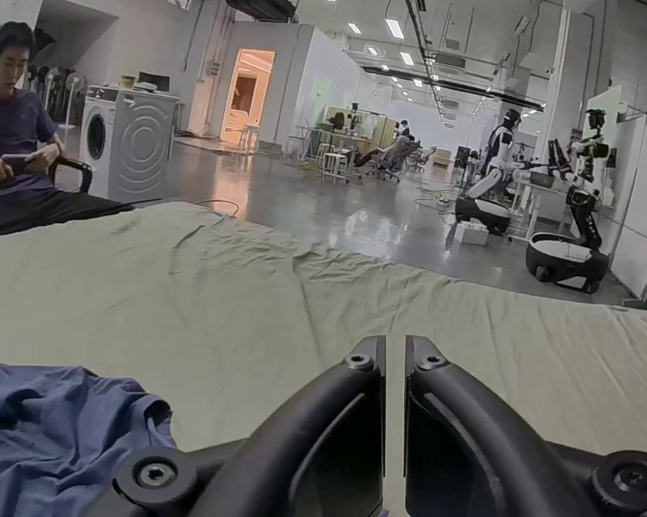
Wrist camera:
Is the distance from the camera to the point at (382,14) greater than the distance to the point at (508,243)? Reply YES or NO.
YES
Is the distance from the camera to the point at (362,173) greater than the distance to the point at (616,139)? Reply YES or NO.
YES
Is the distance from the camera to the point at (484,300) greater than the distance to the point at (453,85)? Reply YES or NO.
NO
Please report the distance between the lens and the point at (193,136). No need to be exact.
approx. 6.9 m
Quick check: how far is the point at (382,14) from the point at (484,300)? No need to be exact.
approx. 7.7 m
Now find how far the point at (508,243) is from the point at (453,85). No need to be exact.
approx. 4.7 m
